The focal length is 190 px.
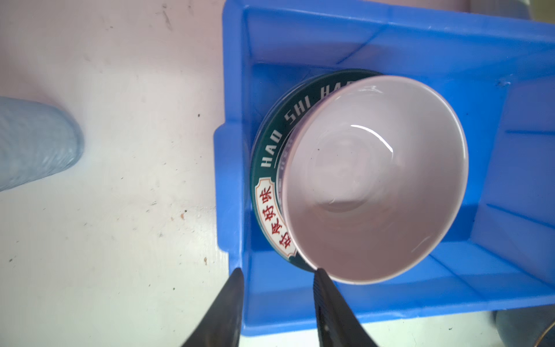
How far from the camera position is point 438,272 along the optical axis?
0.233 m

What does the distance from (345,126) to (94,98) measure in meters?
0.256

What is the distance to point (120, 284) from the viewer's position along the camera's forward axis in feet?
0.801

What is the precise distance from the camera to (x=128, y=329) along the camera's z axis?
259mm

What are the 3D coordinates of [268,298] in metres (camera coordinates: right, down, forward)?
(-0.011, 0.117, 0.190)

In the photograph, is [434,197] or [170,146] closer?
[434,197]

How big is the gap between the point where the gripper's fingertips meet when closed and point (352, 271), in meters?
0.100

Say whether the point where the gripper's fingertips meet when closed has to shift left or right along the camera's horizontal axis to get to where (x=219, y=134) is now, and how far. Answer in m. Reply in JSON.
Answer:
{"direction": "left", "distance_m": 0.040}

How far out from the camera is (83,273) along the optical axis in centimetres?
23.5

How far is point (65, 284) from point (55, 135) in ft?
0.585

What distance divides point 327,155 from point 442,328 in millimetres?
383

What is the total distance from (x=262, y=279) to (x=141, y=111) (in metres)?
0.213

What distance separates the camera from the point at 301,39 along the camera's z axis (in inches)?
6.08

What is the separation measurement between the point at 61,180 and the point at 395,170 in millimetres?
354

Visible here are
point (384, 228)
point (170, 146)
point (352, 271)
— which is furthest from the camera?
point (170, 146)

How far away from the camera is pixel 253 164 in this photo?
0.587 feet

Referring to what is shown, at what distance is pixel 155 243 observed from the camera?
0.784 ft

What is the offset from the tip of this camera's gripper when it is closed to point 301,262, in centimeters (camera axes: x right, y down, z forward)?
(2.5, 4.2, 11.6)

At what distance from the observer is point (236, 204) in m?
0.142

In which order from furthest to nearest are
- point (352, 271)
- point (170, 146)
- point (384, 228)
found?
point (170, 146)
point (384, 228)
point (352, 271)

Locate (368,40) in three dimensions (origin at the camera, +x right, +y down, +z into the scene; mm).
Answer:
(69, -94, 151)

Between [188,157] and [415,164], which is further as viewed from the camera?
[188,157]

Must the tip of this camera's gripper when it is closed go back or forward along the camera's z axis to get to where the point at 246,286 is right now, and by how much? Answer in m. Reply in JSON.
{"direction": "forward", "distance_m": 0.081}

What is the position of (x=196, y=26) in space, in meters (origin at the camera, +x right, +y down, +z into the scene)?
(-0.084, -0.137, 0.198)

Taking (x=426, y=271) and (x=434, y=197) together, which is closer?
(x=434, y=197)

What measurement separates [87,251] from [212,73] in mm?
245

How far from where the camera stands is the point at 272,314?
0.175 meters
